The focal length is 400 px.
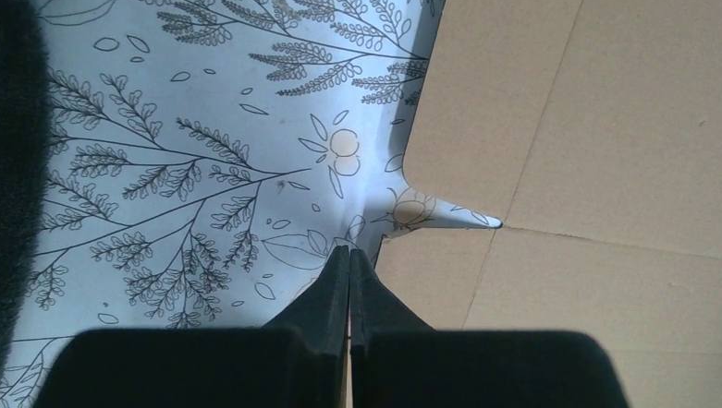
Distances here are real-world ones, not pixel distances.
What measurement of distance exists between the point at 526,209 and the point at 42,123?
0.579ft

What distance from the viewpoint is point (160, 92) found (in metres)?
0.12

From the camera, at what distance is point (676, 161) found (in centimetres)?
18.3

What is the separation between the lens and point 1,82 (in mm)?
108

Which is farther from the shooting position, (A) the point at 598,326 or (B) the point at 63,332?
(A) the point at 598,326

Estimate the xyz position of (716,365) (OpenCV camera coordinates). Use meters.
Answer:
(0.217, 0.098, 0.242)

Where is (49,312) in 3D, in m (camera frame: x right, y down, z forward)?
(-0.109, 0.038, 0.137)

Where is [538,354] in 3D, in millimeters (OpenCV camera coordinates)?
(15, 13, 33)

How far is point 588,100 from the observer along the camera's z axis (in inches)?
6.33

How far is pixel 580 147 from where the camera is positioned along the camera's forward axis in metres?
0.17

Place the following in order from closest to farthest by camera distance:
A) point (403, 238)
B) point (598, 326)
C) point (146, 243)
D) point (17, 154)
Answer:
1. point (17, 154)
2. point (146, 243)
3. point (403, 238)
4. point (598, 326)

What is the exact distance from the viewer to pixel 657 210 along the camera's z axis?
0.623 ft

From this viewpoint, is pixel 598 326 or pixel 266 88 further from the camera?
pixel 598 326

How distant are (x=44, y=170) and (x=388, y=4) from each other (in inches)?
4.76

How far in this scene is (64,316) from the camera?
0.14 meters

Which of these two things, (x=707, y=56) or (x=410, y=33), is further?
(x=707, y=56)

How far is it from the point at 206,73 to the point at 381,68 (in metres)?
0.06

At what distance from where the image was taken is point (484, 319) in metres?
0.18

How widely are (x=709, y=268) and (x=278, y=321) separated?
242mm

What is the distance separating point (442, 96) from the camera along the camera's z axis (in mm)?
145

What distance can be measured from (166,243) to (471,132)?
119mm

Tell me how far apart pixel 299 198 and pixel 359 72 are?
0.05 meters

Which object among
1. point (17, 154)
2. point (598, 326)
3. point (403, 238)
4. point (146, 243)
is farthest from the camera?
point (598, 326)
